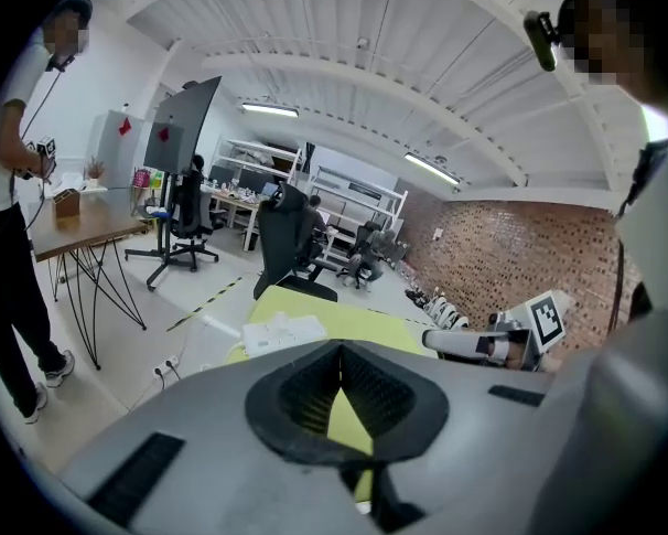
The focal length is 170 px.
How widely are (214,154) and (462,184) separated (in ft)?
18.551

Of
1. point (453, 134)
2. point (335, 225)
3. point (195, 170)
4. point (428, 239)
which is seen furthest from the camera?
point (335, 225)

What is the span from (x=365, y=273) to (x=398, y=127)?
8.966 ft

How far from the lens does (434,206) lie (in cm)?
412.8

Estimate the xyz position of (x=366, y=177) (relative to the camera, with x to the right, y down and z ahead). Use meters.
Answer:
(1.188, -3.325, 5.566)

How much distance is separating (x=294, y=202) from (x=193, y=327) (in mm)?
1178

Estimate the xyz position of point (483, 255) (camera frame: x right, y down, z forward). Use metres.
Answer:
(2.545, -0.185, 2.257)

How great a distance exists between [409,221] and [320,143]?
12.967ft

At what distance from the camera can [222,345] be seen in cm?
99.8

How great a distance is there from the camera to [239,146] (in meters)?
3.118

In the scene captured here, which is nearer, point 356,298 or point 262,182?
point 356,298

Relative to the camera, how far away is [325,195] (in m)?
4.568

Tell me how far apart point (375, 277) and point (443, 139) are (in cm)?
262.7

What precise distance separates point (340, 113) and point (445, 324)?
422.3 cm

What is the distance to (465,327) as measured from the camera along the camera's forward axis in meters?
2.119

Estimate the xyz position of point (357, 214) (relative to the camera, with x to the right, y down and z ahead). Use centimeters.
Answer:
(69.6, -156.2, 472.2)

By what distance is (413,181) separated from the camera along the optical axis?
3389 millimetres

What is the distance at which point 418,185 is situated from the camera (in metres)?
3.486

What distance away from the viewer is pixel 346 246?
4431 mm

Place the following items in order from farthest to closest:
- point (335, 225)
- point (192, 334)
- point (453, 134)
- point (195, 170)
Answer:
1. point (335, 225)
2. point (453, 134)
3. point (195, 170)
4. point (192, 334)

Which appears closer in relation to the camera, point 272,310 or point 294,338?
point 294,338

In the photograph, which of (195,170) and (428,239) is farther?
(428,239)

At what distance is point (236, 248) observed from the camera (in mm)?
2451
